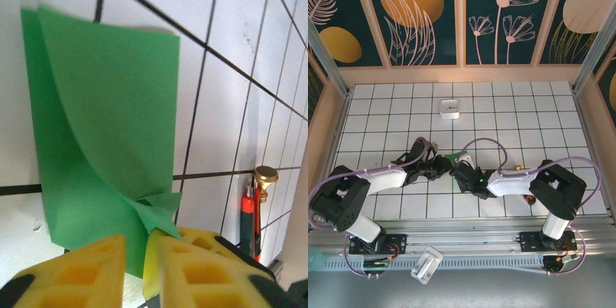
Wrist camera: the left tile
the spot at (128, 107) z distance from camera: 14.1 centimeters.
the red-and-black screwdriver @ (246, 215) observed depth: 32.1 centimeters.
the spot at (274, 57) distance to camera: 31.6 centimeters.
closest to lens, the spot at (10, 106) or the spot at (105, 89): The spot at (10, 106).
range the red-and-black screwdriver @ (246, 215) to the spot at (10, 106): 29.9 centimeters.
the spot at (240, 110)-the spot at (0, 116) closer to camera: The spot at (0, 116).
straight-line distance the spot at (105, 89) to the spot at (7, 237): 8.1 centimeters.
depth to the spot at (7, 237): 10.2 centimeters.
